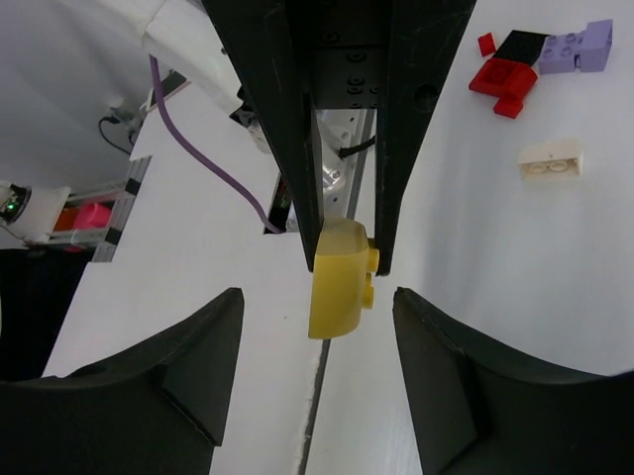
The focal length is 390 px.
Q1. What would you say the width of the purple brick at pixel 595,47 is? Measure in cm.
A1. 2.9

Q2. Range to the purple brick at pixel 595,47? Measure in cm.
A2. 35.1

